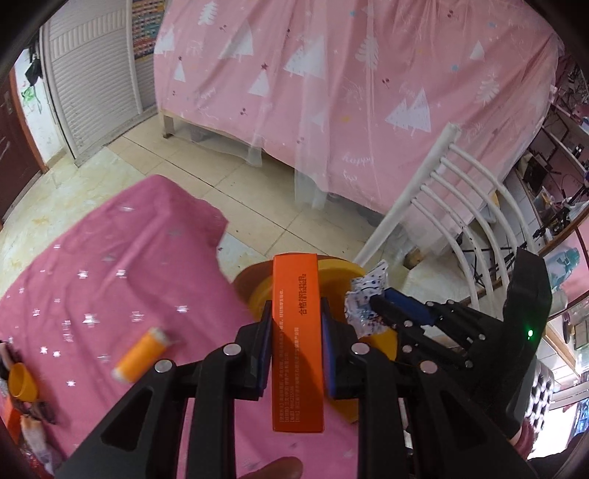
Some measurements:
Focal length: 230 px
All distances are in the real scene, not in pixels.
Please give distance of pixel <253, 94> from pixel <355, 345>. 117.6 cm
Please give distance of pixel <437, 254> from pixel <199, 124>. 147.1 cm
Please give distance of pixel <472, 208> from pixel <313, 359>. 38.5 cm
